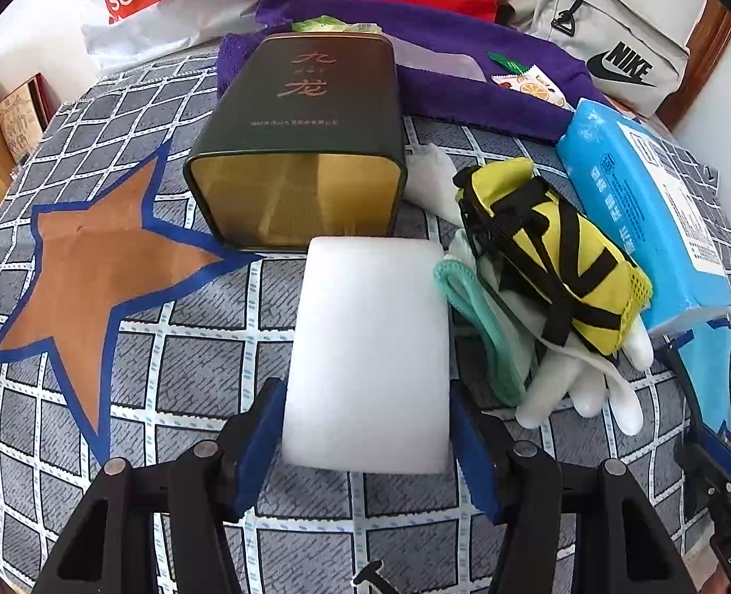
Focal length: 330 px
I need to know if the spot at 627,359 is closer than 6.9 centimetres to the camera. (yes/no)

No

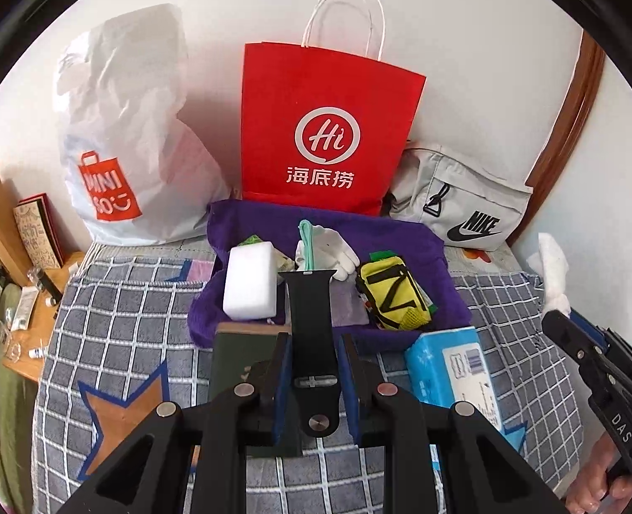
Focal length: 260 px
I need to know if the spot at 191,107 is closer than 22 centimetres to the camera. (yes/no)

No

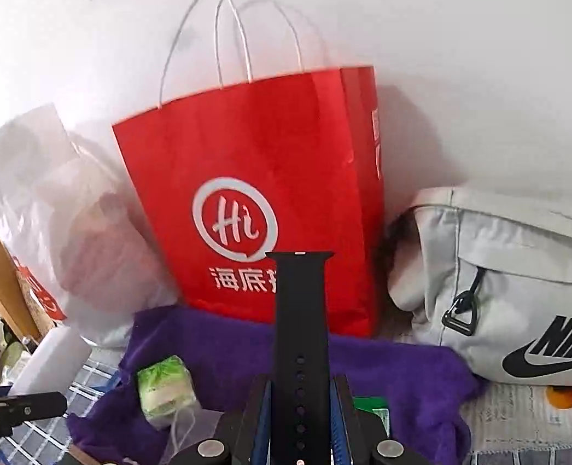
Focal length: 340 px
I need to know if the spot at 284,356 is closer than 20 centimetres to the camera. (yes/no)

Yes

